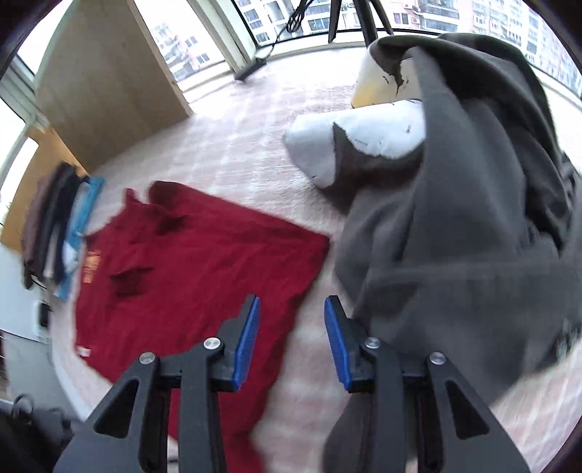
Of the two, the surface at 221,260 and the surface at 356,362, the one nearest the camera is the surface at 356,362.
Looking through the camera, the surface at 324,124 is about 11.6 cm away.
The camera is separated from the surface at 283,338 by 14.3 cm.
